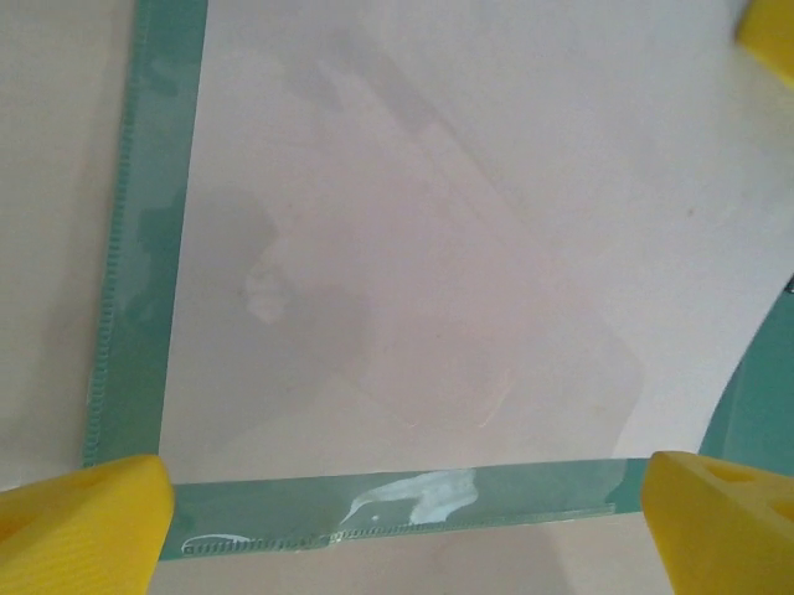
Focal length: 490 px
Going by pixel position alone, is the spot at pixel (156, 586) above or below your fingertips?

Below

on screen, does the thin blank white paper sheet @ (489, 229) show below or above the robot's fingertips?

Above

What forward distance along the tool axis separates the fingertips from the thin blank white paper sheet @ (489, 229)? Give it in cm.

8.6 cm

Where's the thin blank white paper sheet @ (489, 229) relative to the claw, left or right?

Right

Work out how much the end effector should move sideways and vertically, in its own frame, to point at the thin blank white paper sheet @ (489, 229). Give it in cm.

2.8 cm right; 2.2 cm up

